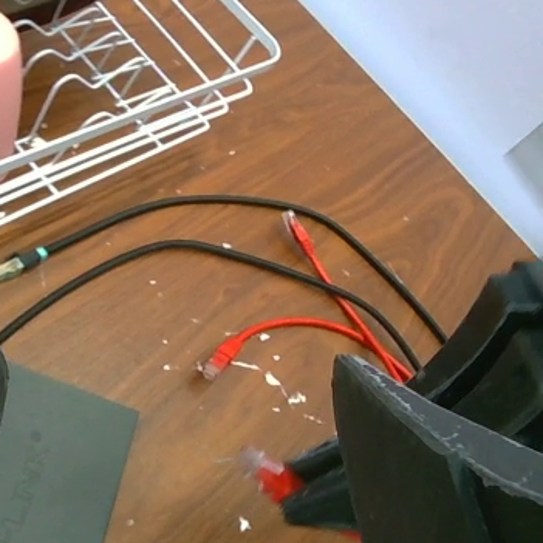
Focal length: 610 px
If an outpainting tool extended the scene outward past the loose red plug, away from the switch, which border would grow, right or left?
right
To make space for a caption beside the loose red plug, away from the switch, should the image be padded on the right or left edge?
right
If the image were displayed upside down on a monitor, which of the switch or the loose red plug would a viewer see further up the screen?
the switch
